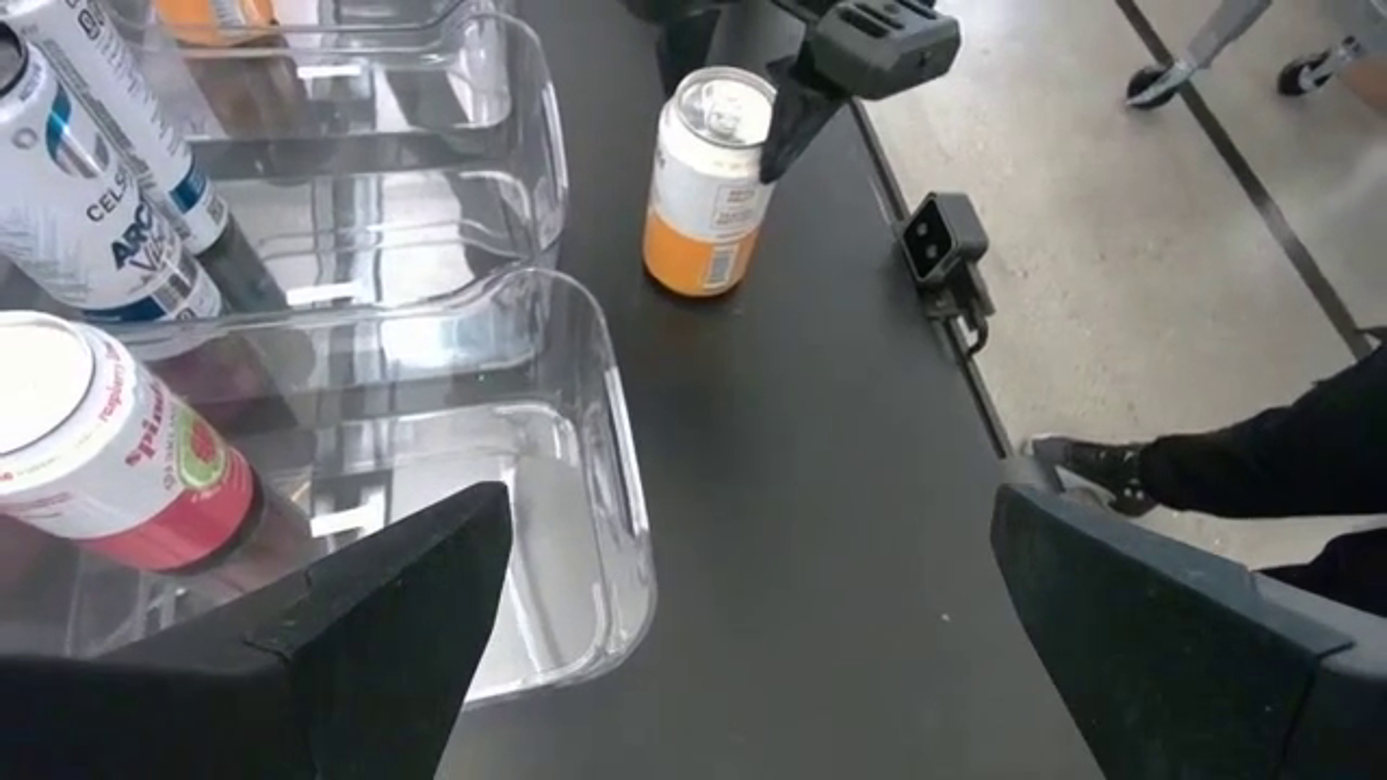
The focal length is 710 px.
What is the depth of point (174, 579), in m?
0.314
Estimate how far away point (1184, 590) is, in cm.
7.2
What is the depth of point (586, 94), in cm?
49.1
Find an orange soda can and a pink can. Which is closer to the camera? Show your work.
Orange soda can: at (705, 185), depth: about 34.5 cm
Pink can: at (98, 453), depth: about 23.0 cm
Depths: 23.0 < 34.5
Closer to the camera: pink can
